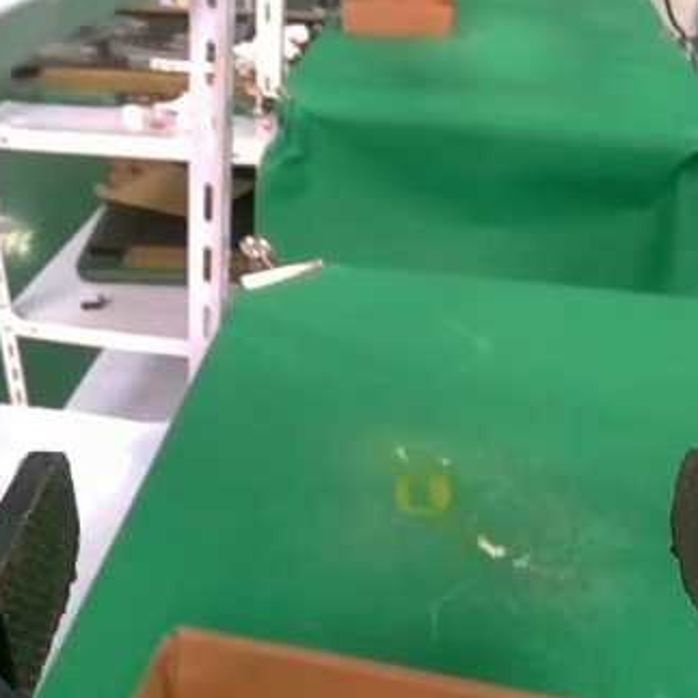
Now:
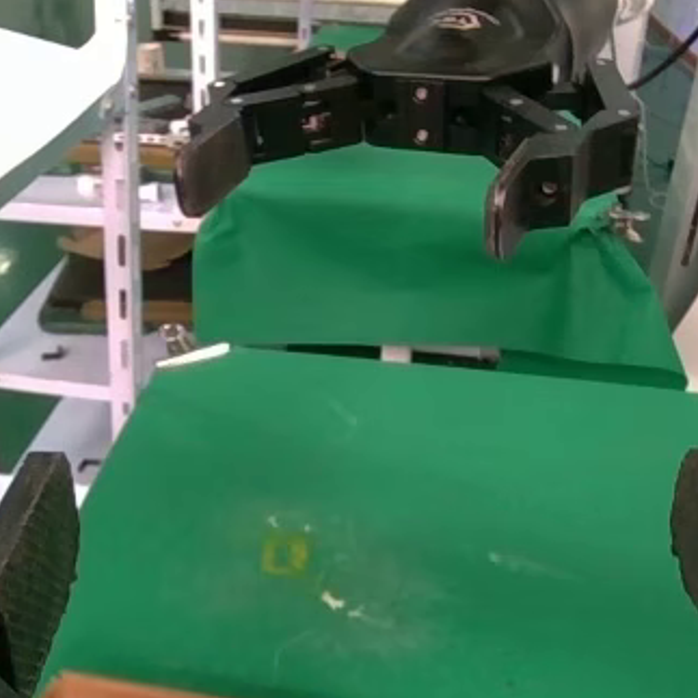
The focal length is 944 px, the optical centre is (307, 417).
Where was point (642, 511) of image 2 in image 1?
out of view
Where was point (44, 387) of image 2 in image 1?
[85, 338]
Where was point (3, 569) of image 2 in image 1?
on the gripper
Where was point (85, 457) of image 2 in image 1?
[127, 415]
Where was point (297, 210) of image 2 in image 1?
[373, 133]
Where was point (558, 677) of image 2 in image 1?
out of view
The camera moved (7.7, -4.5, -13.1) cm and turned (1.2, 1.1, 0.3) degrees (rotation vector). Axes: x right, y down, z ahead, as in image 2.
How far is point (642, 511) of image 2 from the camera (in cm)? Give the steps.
In image 1: out of view, so can't triangulate
Depth ≈ 76.0 cm
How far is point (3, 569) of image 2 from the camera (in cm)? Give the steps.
In image 1: it moves with the camera, so can't triangulate
Depth ≈ 12.3 cm
